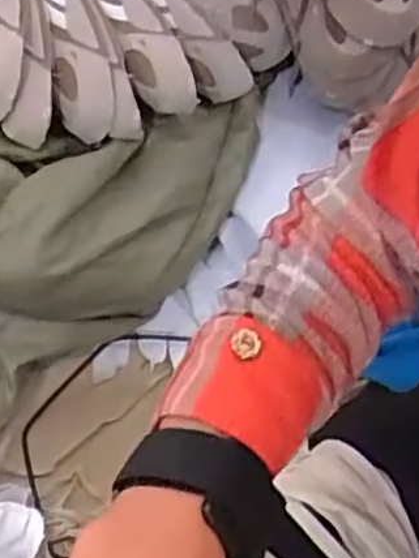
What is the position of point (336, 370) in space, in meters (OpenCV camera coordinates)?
(0.053, 0.038, 0.352)

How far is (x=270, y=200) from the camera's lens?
37.40 inches

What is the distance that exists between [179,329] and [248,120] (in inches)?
10.04

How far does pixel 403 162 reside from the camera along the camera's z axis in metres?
0.318

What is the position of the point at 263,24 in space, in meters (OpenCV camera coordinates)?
(0.062, -0.299, 0.929)

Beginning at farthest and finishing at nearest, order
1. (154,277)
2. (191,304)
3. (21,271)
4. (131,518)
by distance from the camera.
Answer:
(191,304)
(154,277)
(21,271)
(131,518)

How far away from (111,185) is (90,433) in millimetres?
269

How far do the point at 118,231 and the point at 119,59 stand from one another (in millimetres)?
177

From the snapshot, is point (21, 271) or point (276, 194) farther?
point (276, 194)

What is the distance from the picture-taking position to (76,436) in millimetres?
868

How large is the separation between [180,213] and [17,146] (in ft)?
0.587

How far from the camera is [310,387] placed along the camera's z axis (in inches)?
13.21

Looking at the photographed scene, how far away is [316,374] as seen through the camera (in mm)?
338

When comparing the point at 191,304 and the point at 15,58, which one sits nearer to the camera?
the point at 15,58

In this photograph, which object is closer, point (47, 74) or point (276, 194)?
point (47, 74)

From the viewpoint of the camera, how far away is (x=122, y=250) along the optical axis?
2.611 feet

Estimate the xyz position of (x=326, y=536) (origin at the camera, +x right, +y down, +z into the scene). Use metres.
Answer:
(0.057, 0.125, 0.411)

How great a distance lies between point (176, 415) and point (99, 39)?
0.571 meters

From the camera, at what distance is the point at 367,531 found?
1.337 ft

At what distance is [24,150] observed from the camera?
799 millimetres

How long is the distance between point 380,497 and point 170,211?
454 millimetres

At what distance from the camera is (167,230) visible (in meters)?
0.819

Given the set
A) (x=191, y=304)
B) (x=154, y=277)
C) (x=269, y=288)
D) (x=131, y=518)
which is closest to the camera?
(x=131, y=518)
